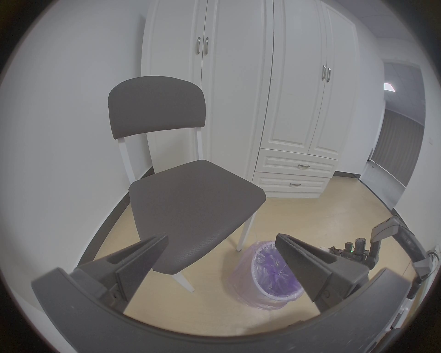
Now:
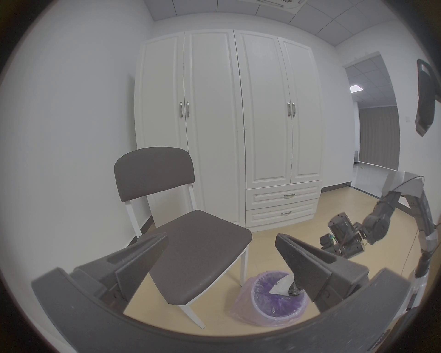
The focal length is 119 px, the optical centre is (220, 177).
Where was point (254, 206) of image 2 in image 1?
[264, 169]
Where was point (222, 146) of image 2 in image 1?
[242, 93]
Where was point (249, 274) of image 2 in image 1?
[248, 240]
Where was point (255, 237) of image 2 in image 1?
hidden
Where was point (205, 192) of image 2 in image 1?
[214, 144]
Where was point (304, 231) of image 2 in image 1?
[308, 207]
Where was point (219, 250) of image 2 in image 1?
[227, 207]
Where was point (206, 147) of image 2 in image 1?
[223, 91]
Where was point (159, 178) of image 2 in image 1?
[162, 114]
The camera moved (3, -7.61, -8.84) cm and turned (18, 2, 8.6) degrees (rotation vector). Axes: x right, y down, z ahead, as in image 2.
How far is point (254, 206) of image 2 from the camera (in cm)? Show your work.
Match in image 1: (264, 169)
Lens distortion: small
Corrected for the turn = (264, 169) rotated by (-18, -2, -8.6) degrees = (261, 200)
Shift in x = 261 - 254 = 7 px, too small to triangulate
Depth by eye ≈ 94.4 cm
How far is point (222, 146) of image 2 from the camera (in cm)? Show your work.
Match in image 1: (242, 93)
Lens distortion: too large to triangulate
Depth by eye ≈ 81.1 cm
